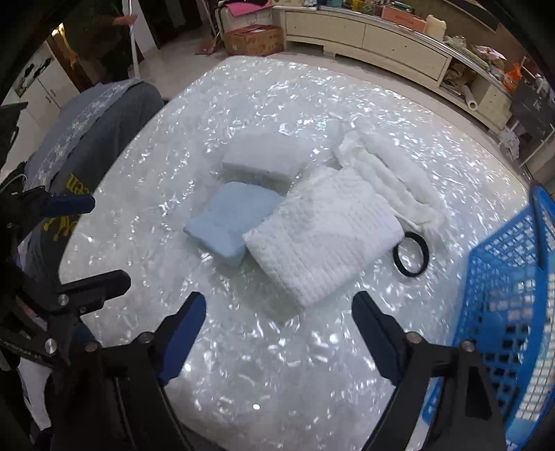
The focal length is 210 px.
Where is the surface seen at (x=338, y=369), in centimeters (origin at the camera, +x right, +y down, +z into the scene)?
(5.5, 12.5, 16.5)

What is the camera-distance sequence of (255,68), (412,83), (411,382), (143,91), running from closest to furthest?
(411,382) < (255,68) < (143,91) < (412,83)

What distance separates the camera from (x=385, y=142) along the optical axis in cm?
21.7

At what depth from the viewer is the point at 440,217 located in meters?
0.182

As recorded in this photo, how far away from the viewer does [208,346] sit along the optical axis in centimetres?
17.9

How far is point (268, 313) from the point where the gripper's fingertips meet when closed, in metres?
0.069

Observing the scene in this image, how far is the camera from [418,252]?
7.68 inches

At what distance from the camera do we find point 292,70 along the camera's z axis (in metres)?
0.317

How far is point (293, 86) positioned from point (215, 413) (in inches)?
18.41

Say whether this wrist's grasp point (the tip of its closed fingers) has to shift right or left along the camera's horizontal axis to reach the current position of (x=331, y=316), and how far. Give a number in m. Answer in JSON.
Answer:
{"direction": "right", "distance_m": 0.047}

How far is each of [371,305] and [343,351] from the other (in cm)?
10.9

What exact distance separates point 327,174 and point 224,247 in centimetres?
12.1

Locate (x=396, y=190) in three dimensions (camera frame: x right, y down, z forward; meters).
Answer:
(0.126, -0.048, 0.199)

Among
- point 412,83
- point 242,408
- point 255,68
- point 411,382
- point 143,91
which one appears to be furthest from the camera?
point 412,83

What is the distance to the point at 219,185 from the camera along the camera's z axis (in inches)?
9.32

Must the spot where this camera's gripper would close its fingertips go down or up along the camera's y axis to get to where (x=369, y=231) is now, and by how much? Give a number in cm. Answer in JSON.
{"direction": "up", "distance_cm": 4.1}

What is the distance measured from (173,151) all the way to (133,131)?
1.220ft

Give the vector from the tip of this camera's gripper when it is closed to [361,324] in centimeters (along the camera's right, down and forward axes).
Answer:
(4.1, 0.9, -3.3)

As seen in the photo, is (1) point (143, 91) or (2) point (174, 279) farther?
(1) point (143, 91)

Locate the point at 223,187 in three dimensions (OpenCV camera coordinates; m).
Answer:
(-0.063, -0.055, 0.231)

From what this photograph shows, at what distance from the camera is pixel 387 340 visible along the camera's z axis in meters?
0.069

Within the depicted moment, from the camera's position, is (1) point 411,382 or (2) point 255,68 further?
(2) point 255,68

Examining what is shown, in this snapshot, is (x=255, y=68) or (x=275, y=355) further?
(x=255, y=68)

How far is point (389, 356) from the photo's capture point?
0.214ft

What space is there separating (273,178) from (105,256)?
247 millimetres

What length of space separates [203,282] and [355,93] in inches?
14.34

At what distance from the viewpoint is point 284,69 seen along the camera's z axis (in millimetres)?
319
